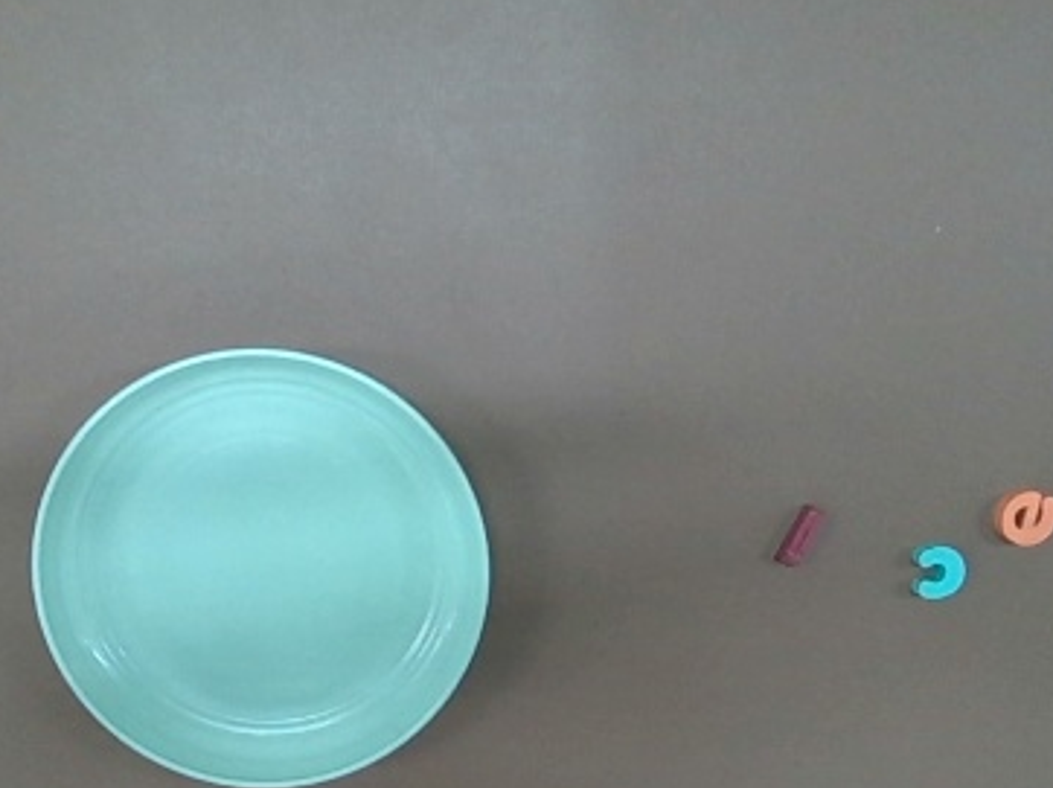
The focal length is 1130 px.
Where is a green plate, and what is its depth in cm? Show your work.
Position in the image: (266, 542)
Edges: (33, 568), (487, 568)
Size in the image = 487 - 33 = 454 px
Real size ≈ 19.7 cm
Depth = focal length * real size / size in the image = 1130 * 19.7 / 454 = 49.0 cm
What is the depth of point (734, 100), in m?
0.47
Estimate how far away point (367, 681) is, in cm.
51.5
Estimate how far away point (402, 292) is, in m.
0.49
